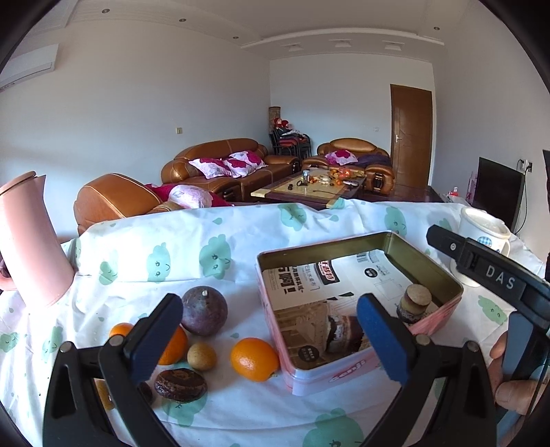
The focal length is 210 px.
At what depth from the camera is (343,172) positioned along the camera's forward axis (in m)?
1.99

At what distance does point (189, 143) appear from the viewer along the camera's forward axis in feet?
8.55

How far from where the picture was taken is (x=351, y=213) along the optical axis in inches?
11.86

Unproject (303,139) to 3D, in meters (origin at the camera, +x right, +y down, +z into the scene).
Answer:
(0.683, -1.889, 3.826)

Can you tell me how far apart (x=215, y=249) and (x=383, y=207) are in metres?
0.27

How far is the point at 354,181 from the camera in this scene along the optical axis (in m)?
1.96

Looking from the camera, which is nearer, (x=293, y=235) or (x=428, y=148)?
(x=293, y=235)

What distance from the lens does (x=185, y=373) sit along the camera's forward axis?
130mm

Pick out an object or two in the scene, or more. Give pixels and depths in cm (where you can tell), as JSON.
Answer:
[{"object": "pink tin", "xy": [344, 370], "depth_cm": 11.9}, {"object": "purple passion fruit", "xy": [205, 311], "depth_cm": 17.3}, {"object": "pink jug", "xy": [29, 241]}, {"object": "small brown fruit", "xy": [202, 356], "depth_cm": 14.9}, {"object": "dark wrinkled fruit", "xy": [180, 380], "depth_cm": 11.8}, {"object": "orange", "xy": [254, 359], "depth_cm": 13.8}]

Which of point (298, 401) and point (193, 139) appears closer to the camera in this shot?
point (298, 401)

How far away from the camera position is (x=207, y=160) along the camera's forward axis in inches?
92.34

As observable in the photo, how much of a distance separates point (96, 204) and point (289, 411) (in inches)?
54.93

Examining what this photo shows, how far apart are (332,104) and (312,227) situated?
433.0 centimetres

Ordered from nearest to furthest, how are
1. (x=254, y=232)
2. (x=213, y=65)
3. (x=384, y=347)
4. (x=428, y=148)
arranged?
(x=384, y=347), (x=254, y=232), (x=213, y=65), (x=428, y=148)

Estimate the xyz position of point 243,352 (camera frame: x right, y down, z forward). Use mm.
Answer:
(-20, 91, 144)

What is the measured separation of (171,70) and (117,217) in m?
2.42

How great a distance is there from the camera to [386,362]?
6.4cm

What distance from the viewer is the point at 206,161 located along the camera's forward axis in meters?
2.31
